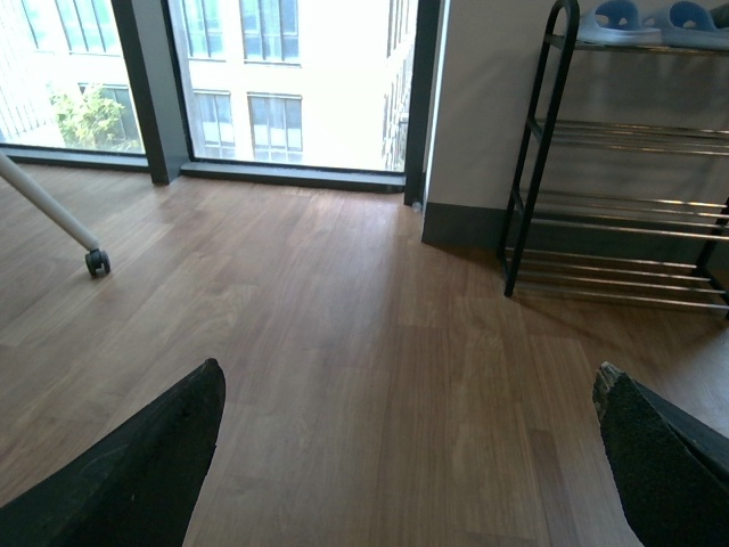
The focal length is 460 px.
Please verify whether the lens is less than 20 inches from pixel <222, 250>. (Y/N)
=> N.
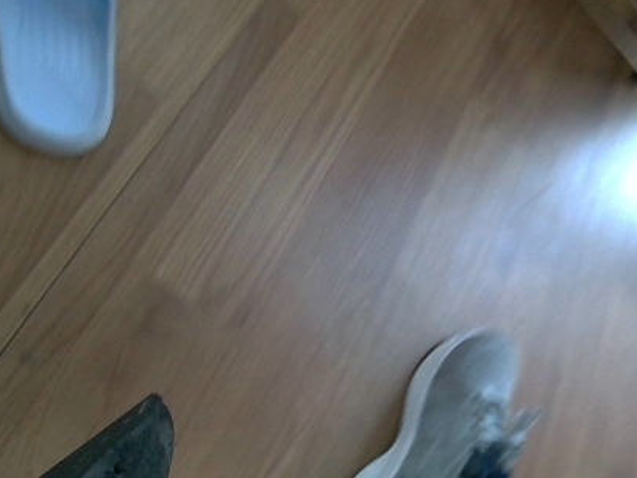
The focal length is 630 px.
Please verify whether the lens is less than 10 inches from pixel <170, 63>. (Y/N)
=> N.
